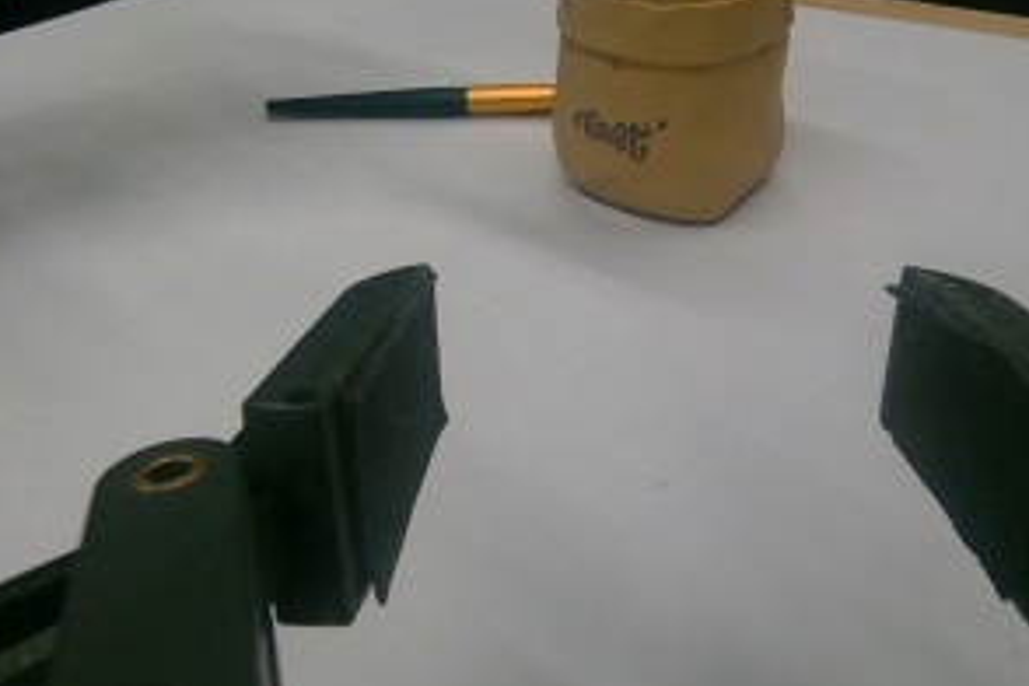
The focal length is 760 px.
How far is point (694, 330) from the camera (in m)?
0.224
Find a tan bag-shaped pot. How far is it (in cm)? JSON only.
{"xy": [666, 110], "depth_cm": 24.0}
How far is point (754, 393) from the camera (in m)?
0.203
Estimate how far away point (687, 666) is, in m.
0.147
